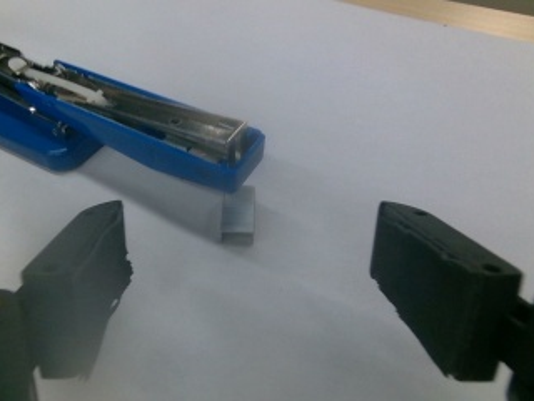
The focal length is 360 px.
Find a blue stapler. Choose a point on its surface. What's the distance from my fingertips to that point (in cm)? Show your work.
Where the fingertips would meet: at (245, 221), depth ≈ 11.2 cm
Blue stapler: at (54, 111), depth ≈ 16.0 cm
Forward = object depth − fingertip depth = 16.0 − 11.2 = 4.8 cm
Right of the fingertips ≈ -8.0 cm
Down from the fingertips ≈ -4.6 cm
Distance = √(forward² + right² + down²) = √(4.8² + (-8.0)² + (-4.6)²) = 10.4 cm
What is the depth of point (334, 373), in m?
0.113
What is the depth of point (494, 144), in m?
0.176
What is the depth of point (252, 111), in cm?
19.7
